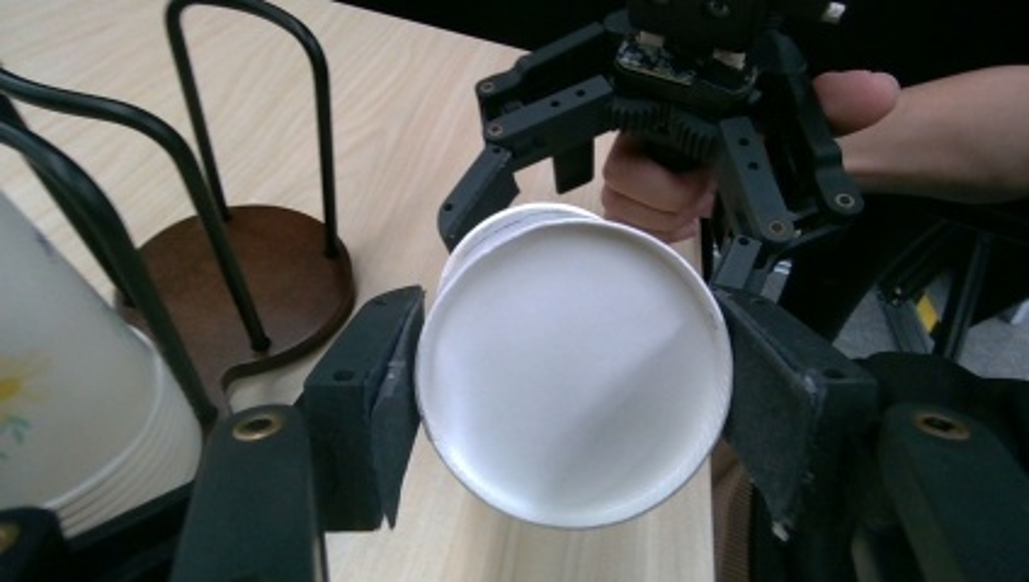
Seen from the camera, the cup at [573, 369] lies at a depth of 8.7 centimetres.
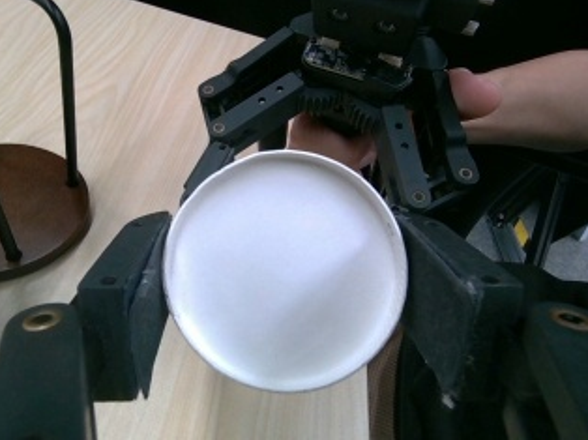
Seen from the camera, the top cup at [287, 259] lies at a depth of 8.7 centimetres.
